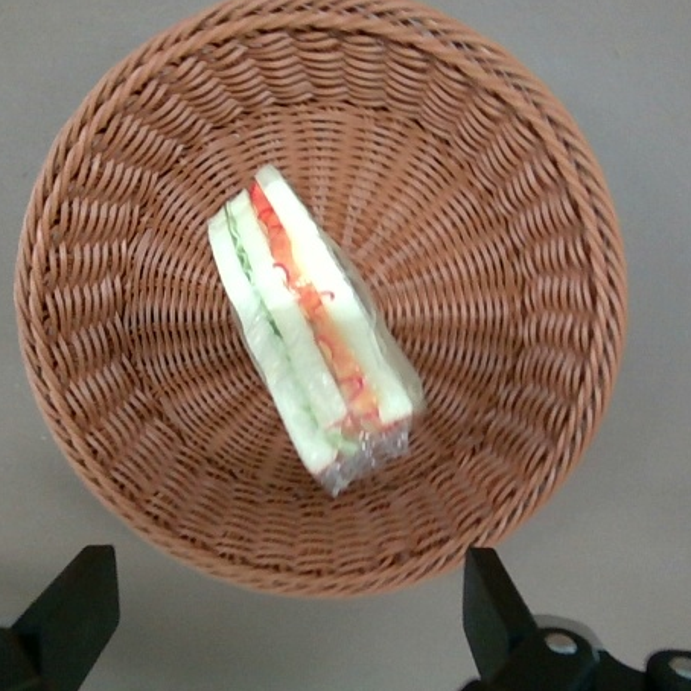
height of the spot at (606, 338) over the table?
Approximately 2.3 in

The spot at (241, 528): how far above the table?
Approximately 1.3 in

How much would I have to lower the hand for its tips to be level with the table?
Approximately 7.3 in

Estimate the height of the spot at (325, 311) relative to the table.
Approximately 3.7 in

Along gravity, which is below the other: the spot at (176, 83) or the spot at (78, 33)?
The spot at (78, 33)

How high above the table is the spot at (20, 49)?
Approximately 0.0 in

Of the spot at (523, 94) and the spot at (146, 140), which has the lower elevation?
The spot at (146, 140)

